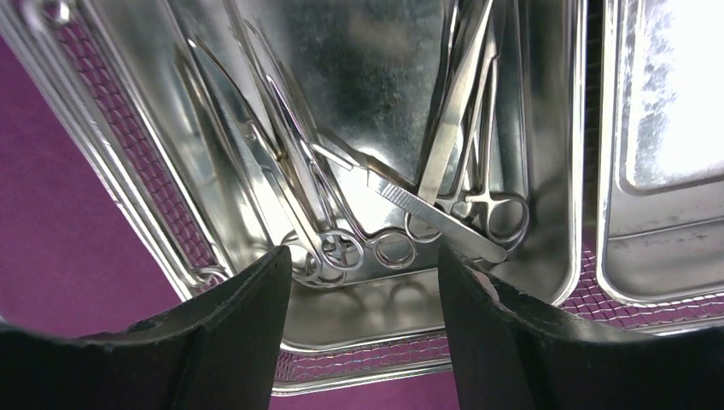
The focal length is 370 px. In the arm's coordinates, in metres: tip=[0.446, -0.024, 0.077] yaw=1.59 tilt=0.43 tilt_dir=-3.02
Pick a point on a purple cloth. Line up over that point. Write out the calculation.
Purple cloth: pixel (84, 285)
Where the gripper would land: (368, 195)
Offset right in the picture ≈ -0.189 m
Offset up in the picture ≈ -0.070 m
Picture right, in the arm's axes = (cos(yaw), sin(yaw)) = (cos(1.59), sin(1.59)) = (-0.019, 1.000)
Picture up, in the arm's axes = (-sin(yaw), cos(yaw)) = (-1.000, -0.019)
Move = offset right × picture right + offset up × picture up = -0.189 × (-0.019, 1.000) + (-0.070) × (-1.000, -0.019) = (0.074, -0.188) m
Goal = tip + move = (0.446, -0.024) + (0.074, -0.188) = (0.520, -0.212) m
Distance to move = √(0.074² + (-0.188)²) = 0.202 m
Lined up to begin with (within 0.02 m)? 0.202 ≥ 0.02, so no
